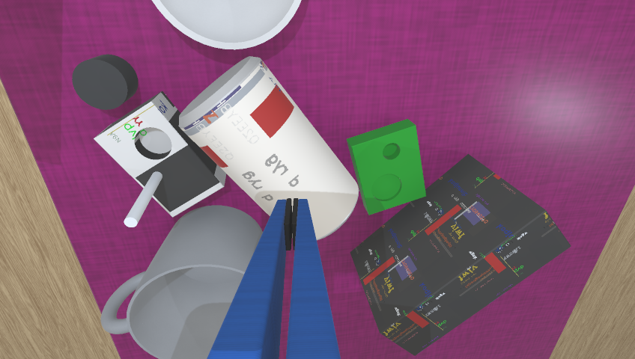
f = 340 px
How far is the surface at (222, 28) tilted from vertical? About 43 deg.
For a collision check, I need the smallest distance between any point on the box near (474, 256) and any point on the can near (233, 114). About 2.7 in.
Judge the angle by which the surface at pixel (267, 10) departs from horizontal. About 45 deg.
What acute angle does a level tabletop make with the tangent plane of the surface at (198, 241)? About 85 deg.
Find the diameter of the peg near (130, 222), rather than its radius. About 0.3 in.
